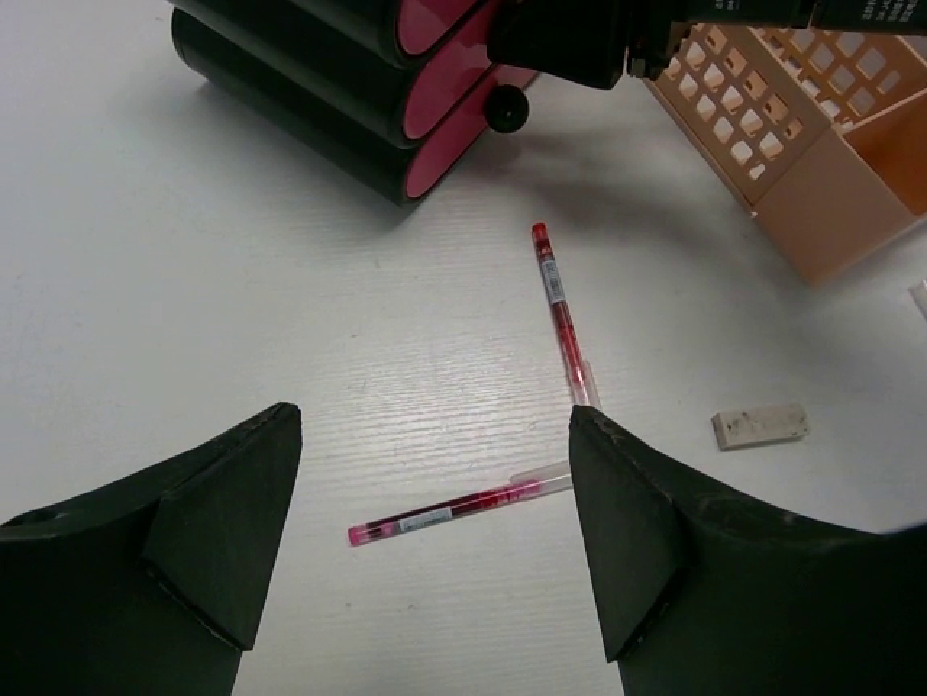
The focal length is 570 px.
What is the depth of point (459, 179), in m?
0.398
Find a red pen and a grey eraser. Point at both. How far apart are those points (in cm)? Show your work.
Red pen: pixel (581, 380), depth: about 35.2 cm
Grey eraser: pixel (774, 424), depth: about 34.3 cm
Gap in the image plane: about 11.9 cm
Depth gap = 35.2 - 34.3 = 0.9 cm
Distance = sqrt(gap in the image plane^2 + depth gap^2) = sqrt(11.9^2 + 0.9^2) = 11.9 cm
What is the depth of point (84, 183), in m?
0.385
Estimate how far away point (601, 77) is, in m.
0.291
